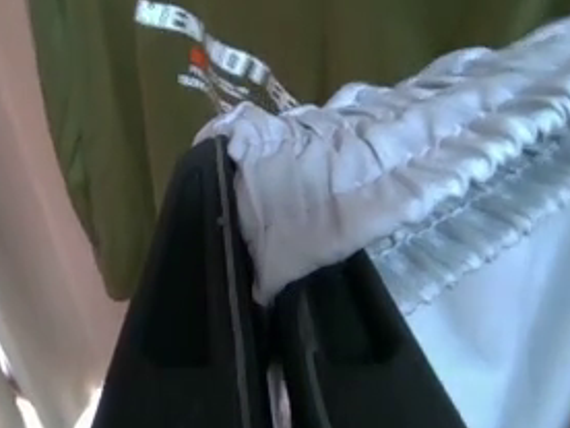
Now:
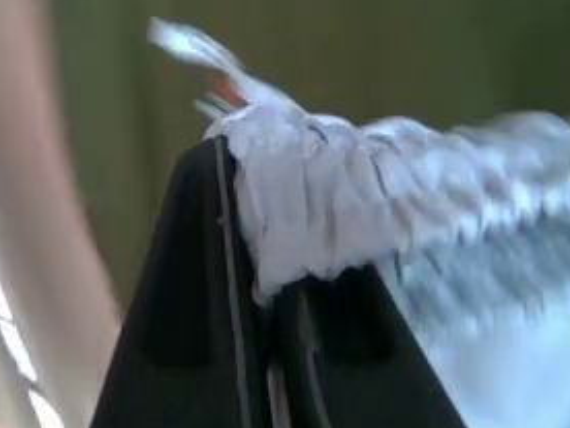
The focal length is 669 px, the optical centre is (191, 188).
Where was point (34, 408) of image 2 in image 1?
[18, 408]
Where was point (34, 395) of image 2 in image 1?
[17, 395]
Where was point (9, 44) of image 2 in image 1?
out of view
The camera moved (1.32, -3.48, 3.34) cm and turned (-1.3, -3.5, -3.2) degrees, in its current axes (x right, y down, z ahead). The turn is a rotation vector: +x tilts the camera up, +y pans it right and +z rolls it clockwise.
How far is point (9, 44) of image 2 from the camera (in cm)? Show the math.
Match in image 1: out of view, so can't triangulate
Depth by eye ≈ 63.6 cm
